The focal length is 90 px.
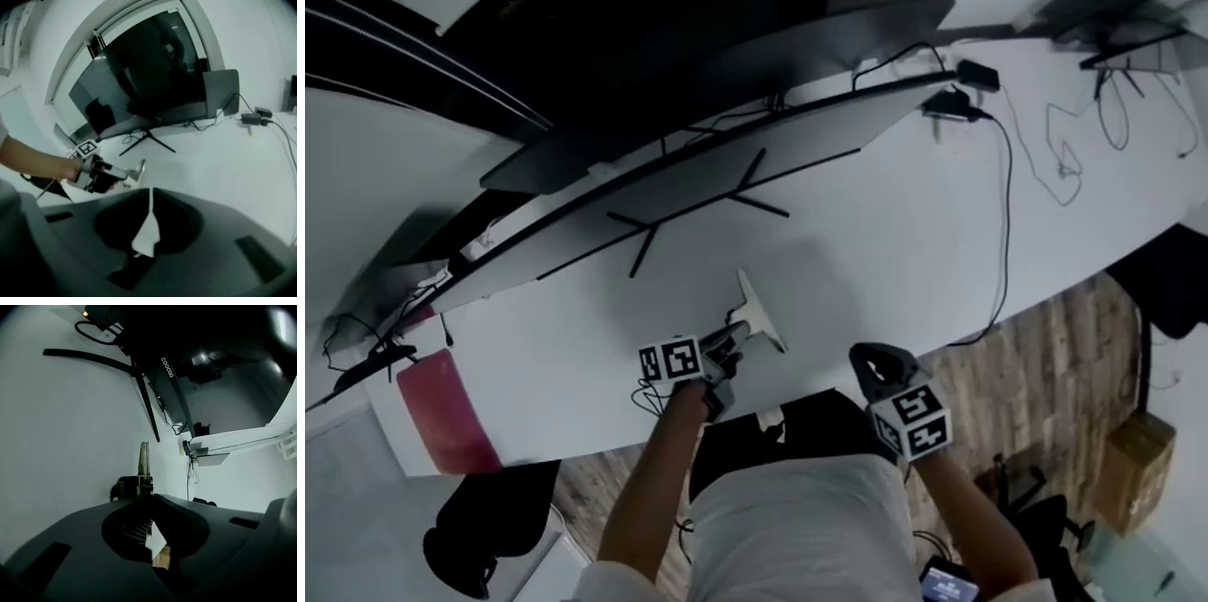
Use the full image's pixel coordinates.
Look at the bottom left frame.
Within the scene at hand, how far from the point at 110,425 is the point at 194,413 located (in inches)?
9.32

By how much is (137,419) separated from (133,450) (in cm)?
8.1

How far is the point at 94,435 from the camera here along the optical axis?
108mm

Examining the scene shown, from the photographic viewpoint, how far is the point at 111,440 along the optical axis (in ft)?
0.43

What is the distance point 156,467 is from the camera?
253mm

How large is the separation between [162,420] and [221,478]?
1.69 meters

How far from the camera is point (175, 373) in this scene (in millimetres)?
134

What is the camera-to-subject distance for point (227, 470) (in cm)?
125.1

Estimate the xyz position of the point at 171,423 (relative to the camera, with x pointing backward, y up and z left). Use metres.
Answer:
(-0.498, 0.183, -0.133)

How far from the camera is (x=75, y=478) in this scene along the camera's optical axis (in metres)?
0.08

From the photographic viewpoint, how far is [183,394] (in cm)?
17.7

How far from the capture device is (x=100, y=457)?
0.368 feet

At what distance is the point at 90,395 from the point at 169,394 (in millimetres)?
314

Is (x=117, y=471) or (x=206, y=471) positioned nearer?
(x=117, y=471)

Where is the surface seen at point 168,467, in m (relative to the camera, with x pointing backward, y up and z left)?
(-0.342, -0.057, -0.080)

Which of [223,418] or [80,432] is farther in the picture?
[223,418]
